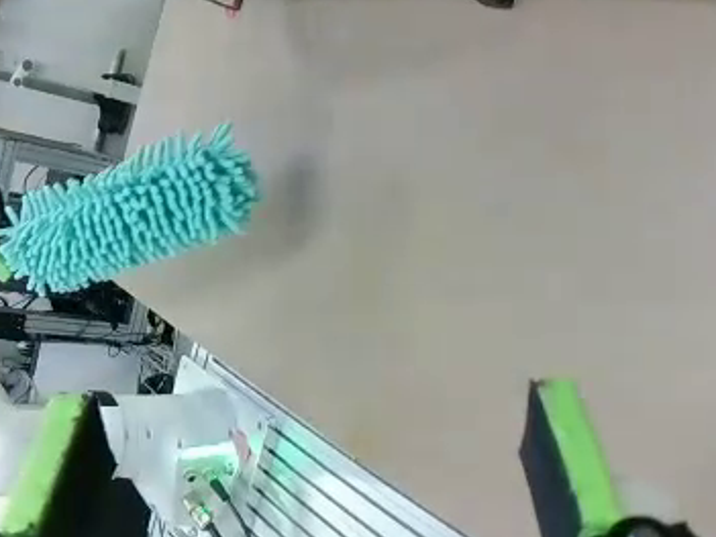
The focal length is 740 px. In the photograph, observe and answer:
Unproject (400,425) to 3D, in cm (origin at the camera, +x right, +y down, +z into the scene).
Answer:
(3.6, 12.8, 59.1)

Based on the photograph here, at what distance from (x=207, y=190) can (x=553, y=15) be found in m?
0.325

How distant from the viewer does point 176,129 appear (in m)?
0.915

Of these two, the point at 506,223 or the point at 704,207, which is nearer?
the point at 704,207

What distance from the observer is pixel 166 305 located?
2.908 feet

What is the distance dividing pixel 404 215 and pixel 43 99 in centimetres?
244.0

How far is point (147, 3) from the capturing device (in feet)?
9.572

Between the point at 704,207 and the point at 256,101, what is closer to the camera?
the point at 704,207

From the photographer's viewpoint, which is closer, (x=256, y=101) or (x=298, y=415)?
(x=298, y=415)

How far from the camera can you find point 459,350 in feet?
1.832

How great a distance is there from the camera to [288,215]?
728 millimetres

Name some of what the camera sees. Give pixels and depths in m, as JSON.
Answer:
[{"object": "duster", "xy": [129, 211], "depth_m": 0.650}]

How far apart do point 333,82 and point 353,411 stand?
312mm

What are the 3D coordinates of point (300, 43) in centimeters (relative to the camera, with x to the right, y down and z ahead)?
(-5.8, -23.4, 74.5)

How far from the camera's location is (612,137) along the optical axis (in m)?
0.481

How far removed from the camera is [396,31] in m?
0.645

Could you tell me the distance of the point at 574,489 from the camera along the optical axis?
0.109 meters

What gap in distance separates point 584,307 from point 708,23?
8.16 inches
